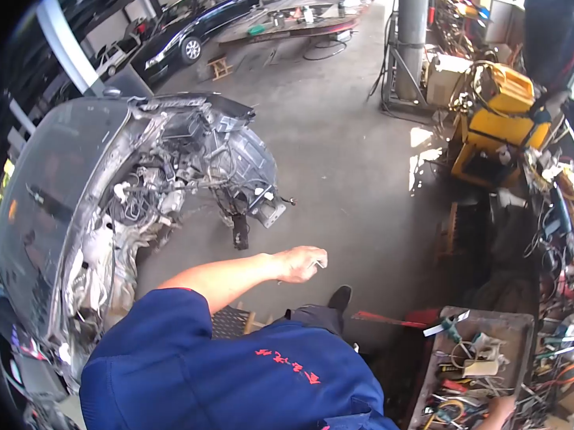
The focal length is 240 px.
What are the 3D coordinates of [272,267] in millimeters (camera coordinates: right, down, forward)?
(-33, 111, 511)

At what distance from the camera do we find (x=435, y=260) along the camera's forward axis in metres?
1.290

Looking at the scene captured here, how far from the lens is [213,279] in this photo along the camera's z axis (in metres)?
0.409

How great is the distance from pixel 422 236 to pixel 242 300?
4.238ft

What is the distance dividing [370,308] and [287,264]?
1.067 metres

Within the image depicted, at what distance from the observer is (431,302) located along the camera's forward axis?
1.186 metres

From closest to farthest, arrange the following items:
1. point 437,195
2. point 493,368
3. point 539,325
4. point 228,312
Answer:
1. point 493,368
2. point 539,325
3. point 228,312
4. point 437,195

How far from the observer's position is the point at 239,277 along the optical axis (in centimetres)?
46.0

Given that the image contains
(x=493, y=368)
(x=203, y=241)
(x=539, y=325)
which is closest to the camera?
(x=493, y=368)

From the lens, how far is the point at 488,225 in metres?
1.067

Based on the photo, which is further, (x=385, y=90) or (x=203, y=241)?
(x=385, y=90)

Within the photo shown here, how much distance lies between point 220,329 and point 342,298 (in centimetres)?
73.5

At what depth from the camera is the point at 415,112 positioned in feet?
6.064

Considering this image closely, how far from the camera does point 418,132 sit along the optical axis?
1720 mm

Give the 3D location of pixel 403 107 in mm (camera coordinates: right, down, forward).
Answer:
(1033, -1022, 1891)

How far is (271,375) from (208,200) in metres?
1.398

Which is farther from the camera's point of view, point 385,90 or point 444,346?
point 385,90

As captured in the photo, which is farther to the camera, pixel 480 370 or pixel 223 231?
pixel 223 231

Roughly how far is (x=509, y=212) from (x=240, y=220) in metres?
1.554

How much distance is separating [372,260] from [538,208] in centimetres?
105.4

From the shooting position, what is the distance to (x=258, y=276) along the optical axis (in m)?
0.490

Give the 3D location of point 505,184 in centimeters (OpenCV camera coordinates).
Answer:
(147.1, -23.7, 113.9)

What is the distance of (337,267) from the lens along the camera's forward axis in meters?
1.533
